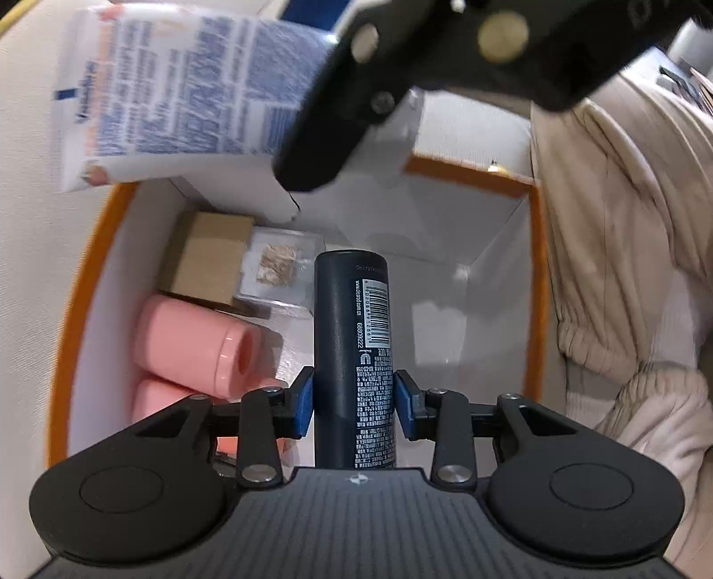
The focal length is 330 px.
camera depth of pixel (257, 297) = 8.1 inches
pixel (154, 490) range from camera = 1.9 inches
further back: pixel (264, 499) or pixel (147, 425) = pixel (147, 425)
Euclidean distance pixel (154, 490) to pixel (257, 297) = 6.5 inches
